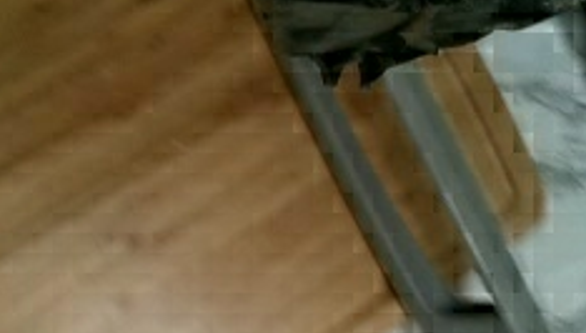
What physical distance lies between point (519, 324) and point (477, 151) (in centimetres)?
11.2

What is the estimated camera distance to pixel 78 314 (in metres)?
0.370

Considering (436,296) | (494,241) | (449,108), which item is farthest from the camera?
(449,108)

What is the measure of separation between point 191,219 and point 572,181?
22.8 centimetres

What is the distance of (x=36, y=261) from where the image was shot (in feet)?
1.214

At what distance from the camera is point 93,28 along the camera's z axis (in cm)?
39.9

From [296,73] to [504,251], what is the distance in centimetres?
13.7

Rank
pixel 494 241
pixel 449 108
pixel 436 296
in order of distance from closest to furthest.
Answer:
pixel 494 241
pixel 436 296
pixel 449 108

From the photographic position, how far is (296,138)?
1.362 feet

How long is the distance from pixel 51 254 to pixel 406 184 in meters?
0.191

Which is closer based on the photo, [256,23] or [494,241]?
[494,241]

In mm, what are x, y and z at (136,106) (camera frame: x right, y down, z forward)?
(-81, -31, 398)

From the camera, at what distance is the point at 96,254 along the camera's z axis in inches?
14.87

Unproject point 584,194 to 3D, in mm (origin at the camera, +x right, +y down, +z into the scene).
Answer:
(169, 17, 471)

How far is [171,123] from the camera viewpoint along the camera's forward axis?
40.0 centimetres

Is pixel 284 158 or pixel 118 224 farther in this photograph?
pixel 284 158

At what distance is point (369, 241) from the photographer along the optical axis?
40.7 cm

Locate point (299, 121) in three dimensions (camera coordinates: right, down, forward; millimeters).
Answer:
(3, -24, 417)

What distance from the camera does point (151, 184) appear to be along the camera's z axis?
1.284 feet

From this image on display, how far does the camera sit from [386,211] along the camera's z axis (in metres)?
0.404

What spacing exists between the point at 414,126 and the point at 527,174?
0.106 metres

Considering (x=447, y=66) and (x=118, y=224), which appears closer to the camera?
(x=118, y=224)

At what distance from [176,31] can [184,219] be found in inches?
3.97
